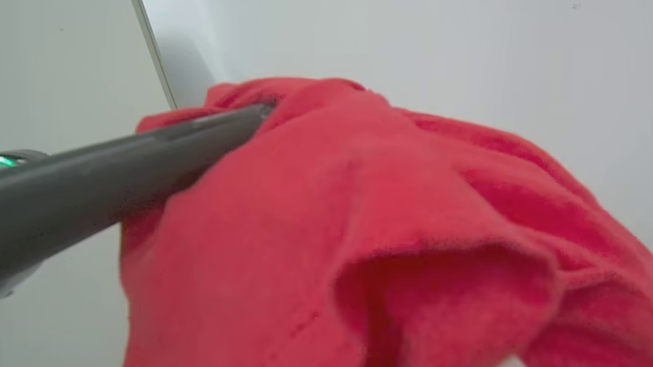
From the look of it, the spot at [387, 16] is twenty-one inches from the camera.
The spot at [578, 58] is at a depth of fifteen inches.
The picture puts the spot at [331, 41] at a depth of twenty-four inches.
